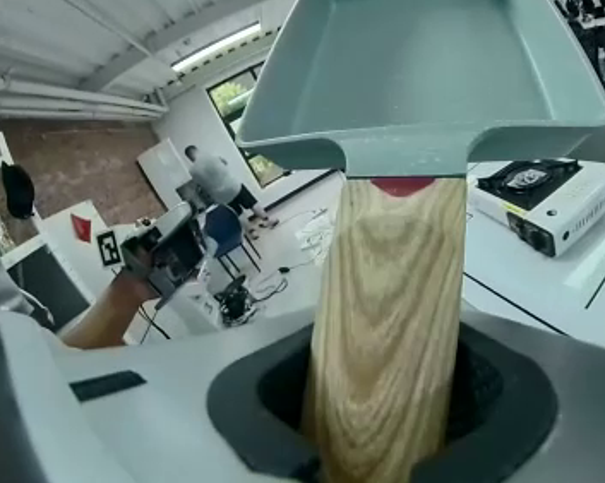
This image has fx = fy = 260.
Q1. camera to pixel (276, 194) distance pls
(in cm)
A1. ~508.0 cm

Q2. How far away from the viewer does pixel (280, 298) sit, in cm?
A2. ~250.9 cm

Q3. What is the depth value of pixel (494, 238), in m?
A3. ~0.533 m

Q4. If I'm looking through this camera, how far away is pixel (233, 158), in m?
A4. ~4.894 m

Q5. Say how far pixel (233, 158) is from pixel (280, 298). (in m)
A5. ~3.334 m

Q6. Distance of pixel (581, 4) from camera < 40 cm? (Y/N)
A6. N

